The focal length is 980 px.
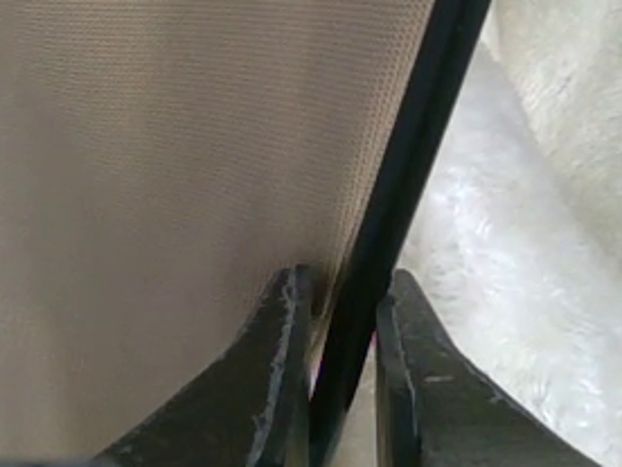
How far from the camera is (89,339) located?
193 millimetres

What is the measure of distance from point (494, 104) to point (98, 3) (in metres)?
0.096

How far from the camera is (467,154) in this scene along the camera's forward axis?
0.198 m

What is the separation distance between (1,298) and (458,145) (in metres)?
0.099

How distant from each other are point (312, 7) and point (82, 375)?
99 mm

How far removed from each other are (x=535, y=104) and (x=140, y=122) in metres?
0.154

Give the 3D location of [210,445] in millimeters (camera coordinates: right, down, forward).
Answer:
(-8, 18, 84)

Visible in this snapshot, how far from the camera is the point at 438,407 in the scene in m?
0.092

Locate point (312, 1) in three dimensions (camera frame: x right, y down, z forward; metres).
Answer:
(0.000, -0.033, 0.135)

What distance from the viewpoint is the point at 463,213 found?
7.56 inches

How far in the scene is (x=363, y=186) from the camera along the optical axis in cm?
13.8

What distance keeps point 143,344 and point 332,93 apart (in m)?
0.070

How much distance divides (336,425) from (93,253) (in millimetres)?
64

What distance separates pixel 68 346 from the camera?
19.7cm

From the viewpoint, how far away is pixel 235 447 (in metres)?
0.084

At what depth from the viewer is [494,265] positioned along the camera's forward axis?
19.2cm

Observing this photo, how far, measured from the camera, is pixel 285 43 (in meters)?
0.140

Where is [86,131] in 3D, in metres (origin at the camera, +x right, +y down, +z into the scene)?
(-0.039, -0.018, 0.169)
